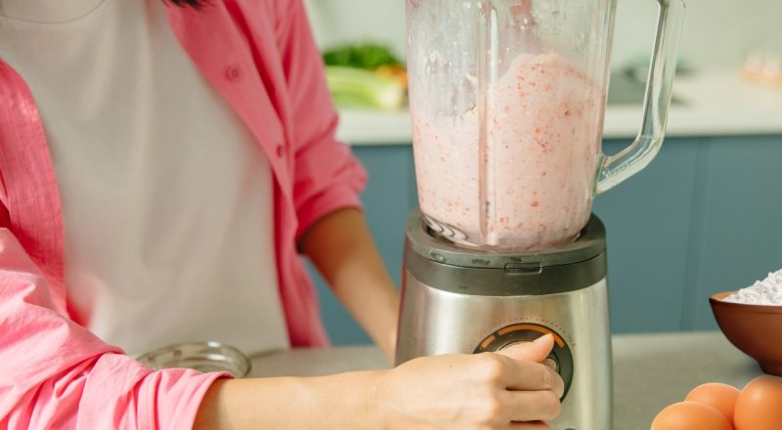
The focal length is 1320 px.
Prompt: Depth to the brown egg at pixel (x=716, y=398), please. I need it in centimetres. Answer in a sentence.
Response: The distance between the lens and the brown egg at pixel (x=716, y=398) is 110.2 cm.

